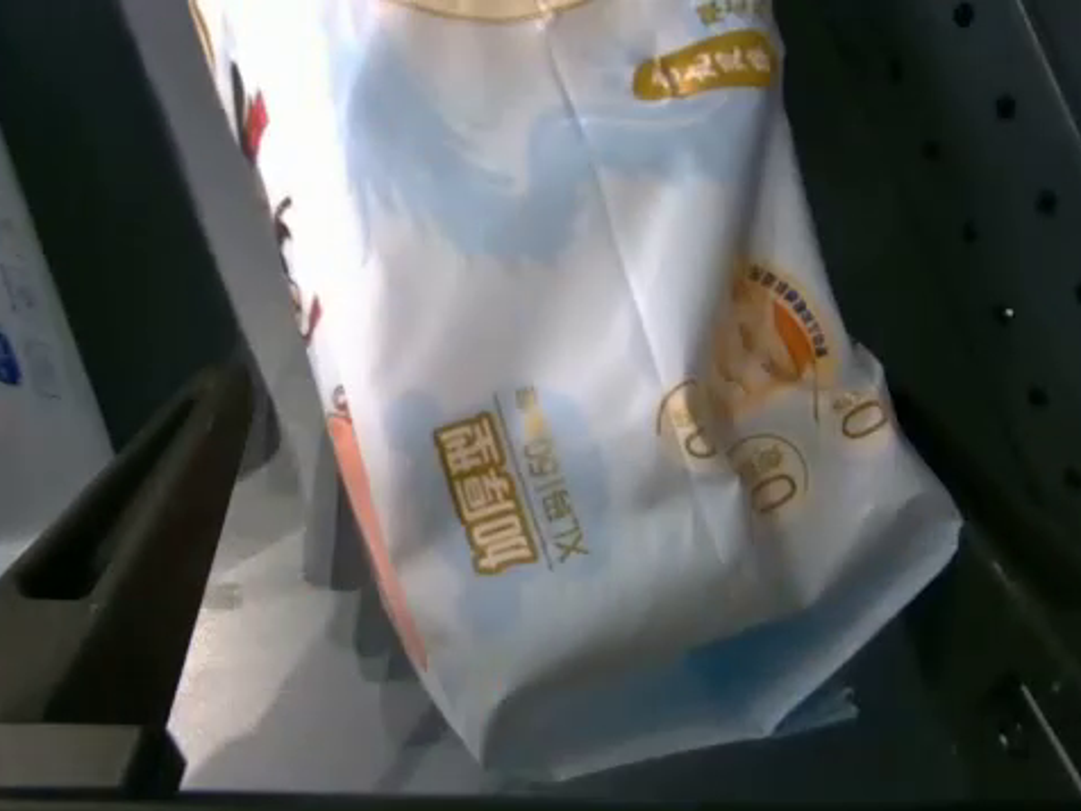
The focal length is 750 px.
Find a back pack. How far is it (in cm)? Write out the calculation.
Location: (616, 389)
Endpoints: (329, 420), (819, 253)
Span in the image = sqrt((819 - 329)^2 + (420 - 253)^2) = 518 px
Physical span: about 6.3 cm
Depth = focal length * physical span / span in the image = 750 * 6.3 / 518 = 9.1 cm
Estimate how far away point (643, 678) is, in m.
0.09
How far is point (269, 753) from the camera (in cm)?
18.1
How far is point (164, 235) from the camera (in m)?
0.18
